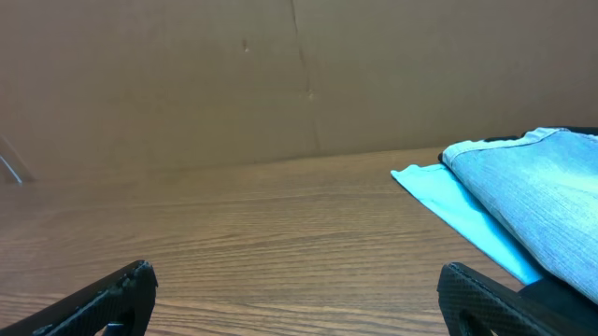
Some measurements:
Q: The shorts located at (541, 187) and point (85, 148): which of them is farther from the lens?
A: Point (85, 148)
